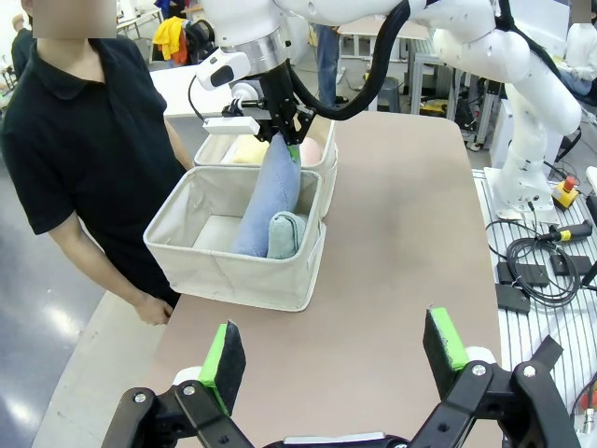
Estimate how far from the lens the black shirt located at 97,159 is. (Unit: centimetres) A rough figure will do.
56 cm

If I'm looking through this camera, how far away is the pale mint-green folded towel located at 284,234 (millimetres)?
513 mm

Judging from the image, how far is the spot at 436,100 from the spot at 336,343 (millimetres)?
2541 mm

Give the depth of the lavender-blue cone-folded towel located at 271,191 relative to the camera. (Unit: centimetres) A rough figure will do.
57 cm

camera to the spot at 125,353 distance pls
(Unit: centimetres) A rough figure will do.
145 cm

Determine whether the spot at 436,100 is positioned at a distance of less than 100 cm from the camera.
no

